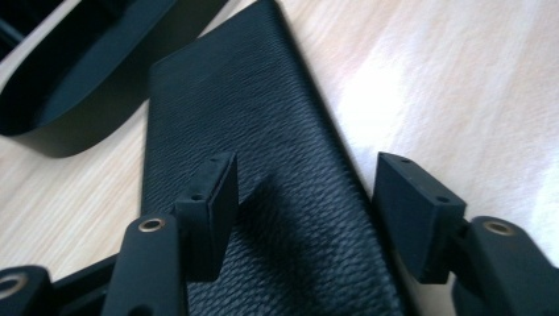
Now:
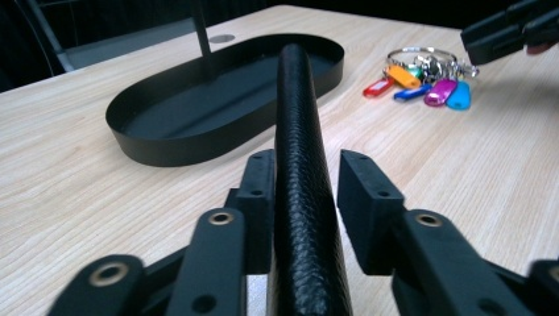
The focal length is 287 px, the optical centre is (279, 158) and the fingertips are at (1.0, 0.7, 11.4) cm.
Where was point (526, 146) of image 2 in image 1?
out of view
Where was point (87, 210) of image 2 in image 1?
[7, 231]
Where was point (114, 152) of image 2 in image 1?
[28, 155]
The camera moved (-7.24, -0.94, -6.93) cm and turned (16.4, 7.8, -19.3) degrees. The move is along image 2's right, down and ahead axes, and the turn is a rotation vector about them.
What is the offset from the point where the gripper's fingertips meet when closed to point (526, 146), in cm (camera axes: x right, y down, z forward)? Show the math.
In image 1: out of view, so can't triangulate
Estimated depth ≈ 24.4 cm
Right of the camera ≈ 21.2 cm
Down from the camera ≈ -1.0 cm
From the fingertips = (right, down, depth) − fingertips = (21.2, -1.0, 24.4) − (1.0, 0.7, 11.4) = (20.2, -1.7, 13.0) cm
Between the fingers? no
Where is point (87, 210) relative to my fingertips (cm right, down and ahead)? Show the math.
In image 1: (7, 231)
Lens distortion: small
Without the rotation = (7, 231) rotated by (-16.4, -7.8, 19.3) degrees = (-133, 215)
Shift in x = -133 − 87 = -220 px
Pixels from centre = -133 − 279 = -412 px
Depth = (focal length × move right − pixels from centre × move ahead) ÷ shift = (287 × (-7.24) − (-412) × (-6.93)) ÷ (-220) = (-2077.88 − 2855.16) ÷ (-220) = -4933.04 ÷ (-220) = 22.4 cm
Right of the camera = (x − centre x) × depth ÷ focal length = (87 − 279) × 22.4 ÷ 287 = -15.0 cm
Down from the camera = (y − centre y) × depth ÷ focal length = (210 − 158) × 22.4 ÷ 287 = 4.1 cm
From the fingertips = (right, down, depth) − fingertips = (-15.0, 4.1, 22.4) − (1.0, 0.7, 11.4) = (-16.0, 3.4, 11.0) cm
Between the fingers? no
